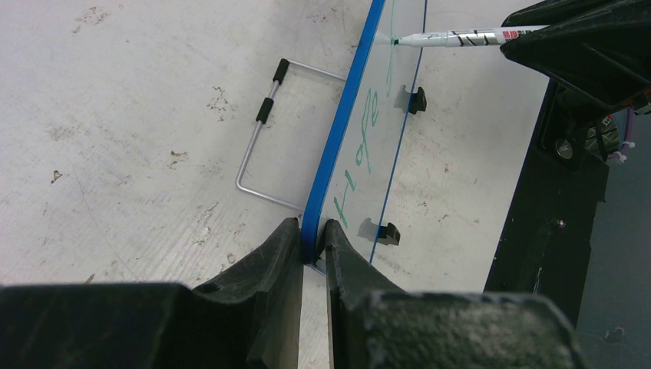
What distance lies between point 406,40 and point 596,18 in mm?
101

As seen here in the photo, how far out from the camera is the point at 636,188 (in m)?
0.479

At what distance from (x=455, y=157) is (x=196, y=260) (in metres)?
0.308

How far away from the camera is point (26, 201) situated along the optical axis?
266 mm

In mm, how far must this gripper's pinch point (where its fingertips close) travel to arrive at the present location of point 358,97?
61

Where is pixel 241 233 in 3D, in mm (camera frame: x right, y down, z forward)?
(-76, 41, 308)

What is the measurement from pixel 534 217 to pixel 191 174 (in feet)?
1.326

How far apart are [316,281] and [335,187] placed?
20.5 cm

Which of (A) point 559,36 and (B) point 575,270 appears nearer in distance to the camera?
(A) point 559,36

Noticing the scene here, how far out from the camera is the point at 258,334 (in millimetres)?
61

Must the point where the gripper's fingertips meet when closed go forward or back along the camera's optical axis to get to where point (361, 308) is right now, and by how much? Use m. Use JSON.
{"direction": "back", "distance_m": 0.114}

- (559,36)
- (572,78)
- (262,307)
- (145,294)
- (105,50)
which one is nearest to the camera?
(145,294)

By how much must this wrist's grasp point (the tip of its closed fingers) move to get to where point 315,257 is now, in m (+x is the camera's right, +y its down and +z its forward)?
(0.002, 0.009, -0.023)

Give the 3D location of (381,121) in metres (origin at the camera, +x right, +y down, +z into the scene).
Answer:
(0.037, -0.043, 0.211)

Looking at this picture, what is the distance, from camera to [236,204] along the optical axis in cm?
31.3

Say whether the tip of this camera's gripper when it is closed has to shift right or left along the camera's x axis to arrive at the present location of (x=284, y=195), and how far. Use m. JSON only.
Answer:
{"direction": "left", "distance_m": 0.033}

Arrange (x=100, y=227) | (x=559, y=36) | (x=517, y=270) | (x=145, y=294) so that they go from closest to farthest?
(x=145, y=294), (x=559, y=36), (x=100, y=227), (x=517, y=270)

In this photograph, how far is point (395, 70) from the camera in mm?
228

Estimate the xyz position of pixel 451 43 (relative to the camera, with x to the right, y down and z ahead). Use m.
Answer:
(0.081, -0.092, 0.208)

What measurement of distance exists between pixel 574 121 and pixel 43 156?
624mm

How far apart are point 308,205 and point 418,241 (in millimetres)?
262

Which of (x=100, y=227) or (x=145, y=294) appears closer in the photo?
(x=145, y=294)

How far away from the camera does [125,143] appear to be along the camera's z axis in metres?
0.297

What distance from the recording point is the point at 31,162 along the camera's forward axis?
0.273 meters

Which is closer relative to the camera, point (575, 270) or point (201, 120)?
point (201, 120)

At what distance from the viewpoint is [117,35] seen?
31.7 cm

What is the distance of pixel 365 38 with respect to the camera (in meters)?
0.151
